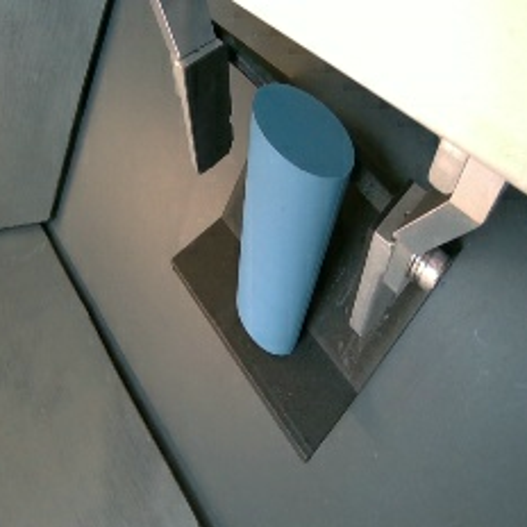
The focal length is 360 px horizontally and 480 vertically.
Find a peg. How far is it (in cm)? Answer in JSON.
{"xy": [287, 228], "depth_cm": 13.2}
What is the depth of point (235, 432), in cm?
25.1
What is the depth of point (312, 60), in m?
0.199
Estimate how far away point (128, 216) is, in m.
0.293
